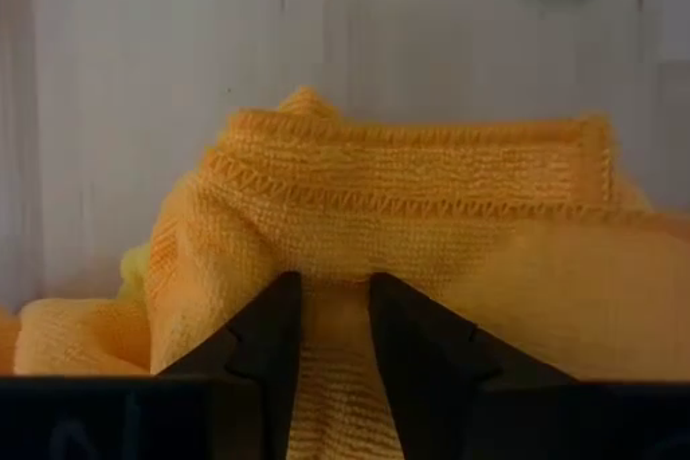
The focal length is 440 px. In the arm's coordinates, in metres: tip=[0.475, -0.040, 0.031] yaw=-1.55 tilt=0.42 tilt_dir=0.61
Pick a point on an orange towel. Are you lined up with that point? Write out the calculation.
Orange towel: at (408, 205)
Spot straight below the gripper: (344, 298)
Gap right in the picture ≈ 0.015 m
Gap up in the picture ≈ 0.024 m
Picture right, in the arm's axes = (cos(yaw), sin(yaw)) = (cos(-1.55), sin(-1.55)) = (0.021, -1.000)
Picture up, in the arm's axes = (-sin(yaw), cos(yaw)) = (1.000, 0.021)
Move = gap right × picture right + gap up × picture up = 0.015 × (0.021, -1.000) + 0.024 × (1.000, 0.021) = (0.024, -0.014) m
Target = tip + move = (0.475, -0.040) + (0.024, -0.014) = (0.499, -0.054) m
Length of the move = √(0.024² + (-0.014)²) = 0.028 m
Lined up (within 0.02 m)? 0.028 ≥ 0.02, so no
